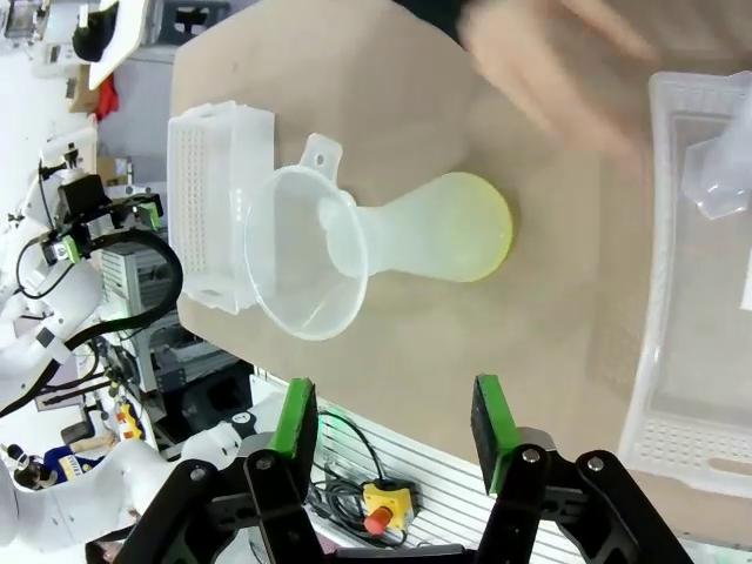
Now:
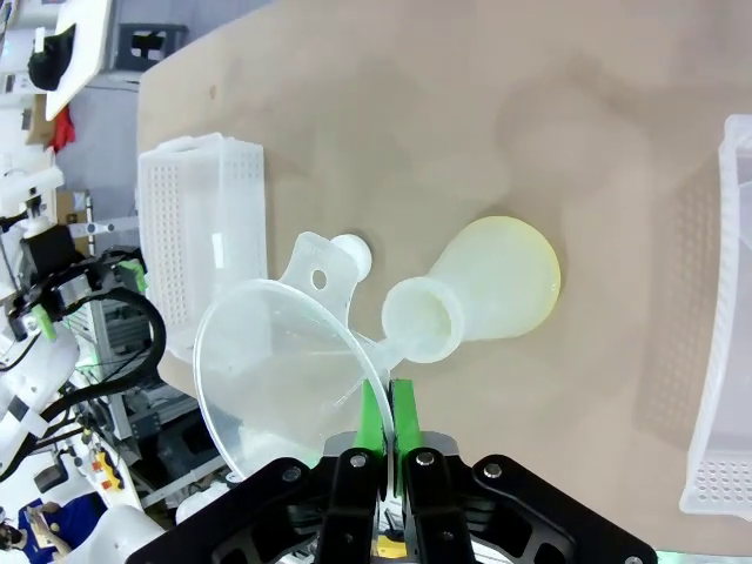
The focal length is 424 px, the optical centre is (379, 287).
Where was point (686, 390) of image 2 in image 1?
[635, 346]
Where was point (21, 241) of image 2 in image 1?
[59, 188]
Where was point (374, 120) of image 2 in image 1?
[364, 90]
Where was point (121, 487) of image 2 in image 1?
[142, 438]
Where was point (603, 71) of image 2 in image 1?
[557, 43]
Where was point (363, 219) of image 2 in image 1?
[352, 176]
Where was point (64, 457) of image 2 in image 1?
[92, 414]
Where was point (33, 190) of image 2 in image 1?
[71, 145]
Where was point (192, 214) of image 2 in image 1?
[214, 173]
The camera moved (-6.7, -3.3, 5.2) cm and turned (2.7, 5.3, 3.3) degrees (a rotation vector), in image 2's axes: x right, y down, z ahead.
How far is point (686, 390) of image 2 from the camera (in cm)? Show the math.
Same point in image 1: (635, 346)
Lens distortion: too large to triangulate
Estimated depth ~ 29.0 cm
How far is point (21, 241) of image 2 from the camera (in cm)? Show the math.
Same point in image 1: (59, 188)
Lens distortion: too large to triangulate
Estimated depth ~ 31.4 cm
